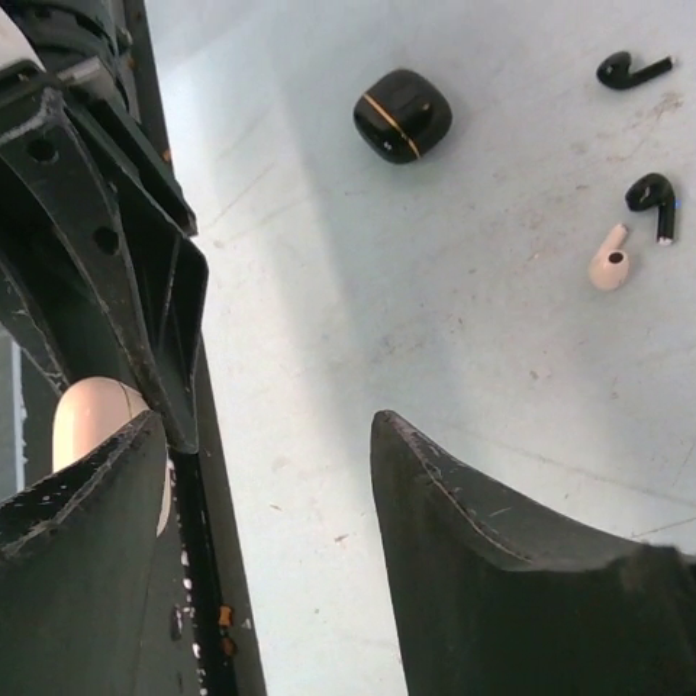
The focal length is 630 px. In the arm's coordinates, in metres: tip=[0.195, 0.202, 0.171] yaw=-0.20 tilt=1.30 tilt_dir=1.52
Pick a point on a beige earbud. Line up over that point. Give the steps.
Beige earbud: at (611, 261)
Spot straight below the gripper: (447, 505)
Offset right in the picture ~ 0.086 m
Offset up in the picture ~ 0.095 m
Picture right, in the arm's axes = (cos(yaw), sin(yaw)) = (cos(-0.20), sin(-0.20)) = (0.980, -0.199)
Picture up, in the arm's axes = (-sin(yaw), cos(yaw)) = (0.199, 0.980)
Move = offset right * picture right + offset up * picture up = 0.086 * (0.980, -0.199) + 0.095 * (0.199, 0.980) = (0.103, 0.076) m
New position = tip + move = (0.195, 0.202) + (0.103, 0.076) = (0.298, 0.278) m
Distance to move = sqrt(0.103**2 + 0.076**2) = 0.128 m
Lined up before moving (within 0.02 m)? 0.128 >= 0.02, so no
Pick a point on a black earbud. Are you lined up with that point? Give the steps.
Black earbud: at (615, 76)
Spot straight below the gripper: (447, 505)
Offset right in the picture ~ 0.106 m
Offset up in the picture ~ 0.189 m
Picture right, in the arm's axes = (cos(yaw), sin(yaw)) = (cos(-0.20), sin(-0.20)) = (0.980, -0.199)
Picture up, in the arm's axes = (-sin(yaw), cos(yaw)) = (0.199, 0.980)
Move = offset right * picture right + offset up * picture up = 0.106 * (0.980, -0.199) + 0.189 * (0.199, 0.980) = (0.141, 0.164) m
New position = tip + move = (0.195, 0.202) + (0.141, 0.164) = (0.336, 0.366) m
Distance to move = sqrt(0.141**2 + 0.164**2) = 0.216 m
Lined up (within 0.02 m)? 0.216 >= 0.02, so no
